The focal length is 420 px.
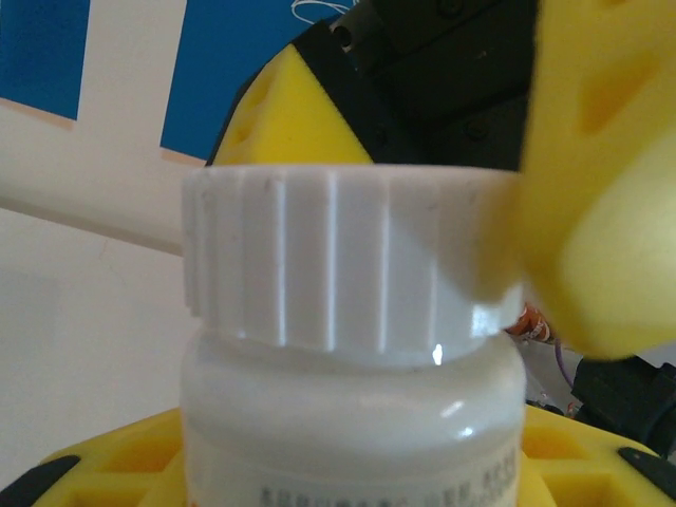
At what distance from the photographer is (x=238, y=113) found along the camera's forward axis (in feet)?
0.341

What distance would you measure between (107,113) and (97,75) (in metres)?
0.048

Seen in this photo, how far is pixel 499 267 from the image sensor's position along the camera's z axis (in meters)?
0.054

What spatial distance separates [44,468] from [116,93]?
1.995 feet

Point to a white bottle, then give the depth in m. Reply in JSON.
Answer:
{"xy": [349, 423], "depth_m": 0.049}

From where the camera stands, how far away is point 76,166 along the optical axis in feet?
1.907

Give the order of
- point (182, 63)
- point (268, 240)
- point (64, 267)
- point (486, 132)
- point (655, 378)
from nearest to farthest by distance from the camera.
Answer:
point (268, 240)
point (486, 132)
point (655, 378)
point (64, 267)
point (182, 63)

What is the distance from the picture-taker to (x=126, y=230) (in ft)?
2.011

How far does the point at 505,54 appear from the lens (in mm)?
96

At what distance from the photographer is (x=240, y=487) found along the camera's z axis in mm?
53

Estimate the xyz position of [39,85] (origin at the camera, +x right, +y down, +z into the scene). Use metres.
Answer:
(-0.396, -0.222, 0.544)

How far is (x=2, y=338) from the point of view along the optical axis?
0.339 meters

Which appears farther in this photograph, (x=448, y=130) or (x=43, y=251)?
(x=43, y=251)

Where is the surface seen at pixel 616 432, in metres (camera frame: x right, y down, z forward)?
(0.241, 0.156, 0.356)

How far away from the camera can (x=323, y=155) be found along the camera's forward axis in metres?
0.100

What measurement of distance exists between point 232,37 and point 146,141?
0.185m

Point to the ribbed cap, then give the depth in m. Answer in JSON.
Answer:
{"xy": [338, 259], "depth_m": 0.049}

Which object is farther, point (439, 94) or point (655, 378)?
point (655, 378)
